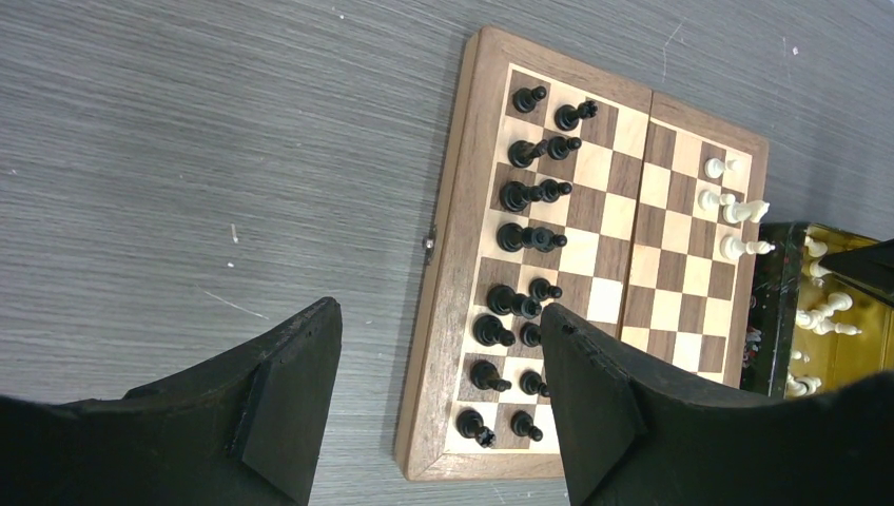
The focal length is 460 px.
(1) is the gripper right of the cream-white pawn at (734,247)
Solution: no
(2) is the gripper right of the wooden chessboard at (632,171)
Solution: no
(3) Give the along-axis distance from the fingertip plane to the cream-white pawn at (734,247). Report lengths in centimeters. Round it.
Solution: ~16 cm
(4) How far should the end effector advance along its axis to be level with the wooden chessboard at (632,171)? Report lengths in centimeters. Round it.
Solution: ~18 cm
